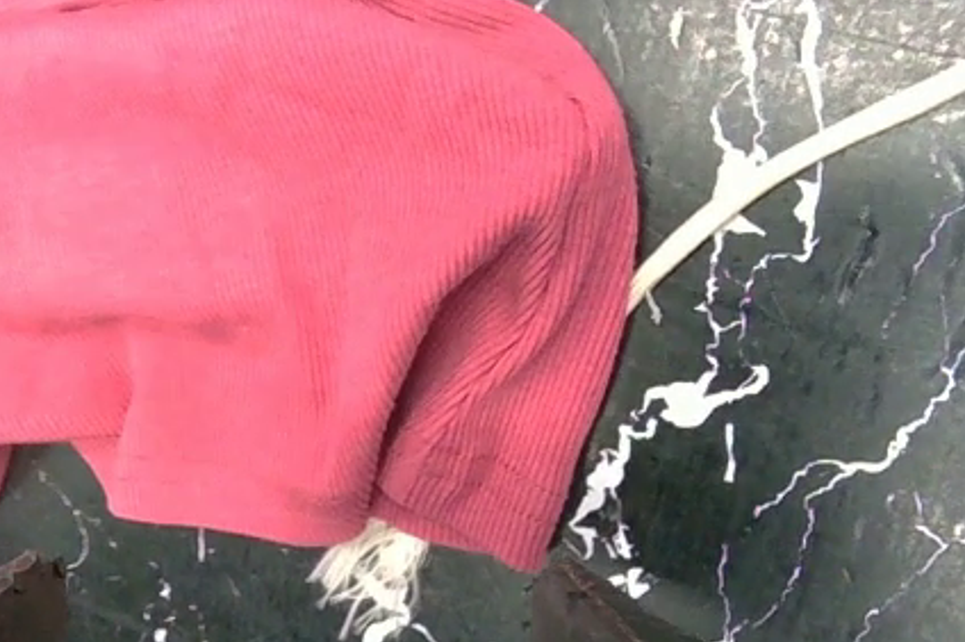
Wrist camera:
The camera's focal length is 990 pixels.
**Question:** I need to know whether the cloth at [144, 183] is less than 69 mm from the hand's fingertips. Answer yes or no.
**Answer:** No.

